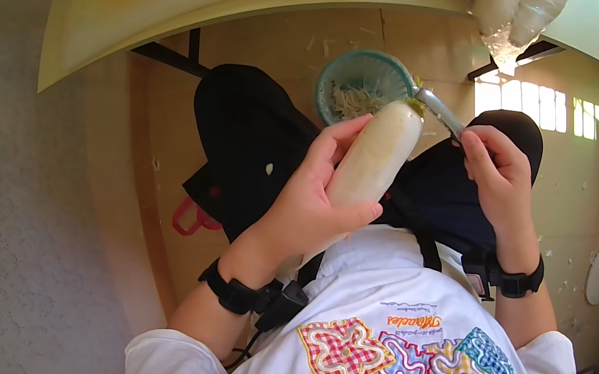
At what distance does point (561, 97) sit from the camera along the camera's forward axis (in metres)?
0.827

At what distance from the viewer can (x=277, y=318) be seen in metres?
0.295

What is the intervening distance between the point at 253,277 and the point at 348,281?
0.101 metres

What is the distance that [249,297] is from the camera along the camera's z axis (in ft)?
0.911

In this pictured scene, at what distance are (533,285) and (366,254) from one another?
207 millimetres

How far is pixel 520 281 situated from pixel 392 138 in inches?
8.65

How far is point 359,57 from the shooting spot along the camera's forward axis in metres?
0.716

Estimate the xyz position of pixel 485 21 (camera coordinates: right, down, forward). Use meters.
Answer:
(0.169, -0.165, 0.196)

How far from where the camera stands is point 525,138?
0.443 meters

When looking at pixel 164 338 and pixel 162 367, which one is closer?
pixel 162 367

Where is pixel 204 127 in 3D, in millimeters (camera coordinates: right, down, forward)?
(-166, -107, 483)

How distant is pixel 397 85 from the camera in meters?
0.743

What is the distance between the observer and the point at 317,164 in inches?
9.73

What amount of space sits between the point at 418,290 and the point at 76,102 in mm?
993

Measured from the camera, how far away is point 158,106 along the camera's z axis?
44.19 inches

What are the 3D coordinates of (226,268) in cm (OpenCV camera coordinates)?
(-7.3, 8.0, 27.4)

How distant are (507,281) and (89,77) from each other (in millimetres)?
1145

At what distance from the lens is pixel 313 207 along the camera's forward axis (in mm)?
241

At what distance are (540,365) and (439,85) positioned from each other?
101.5 cm
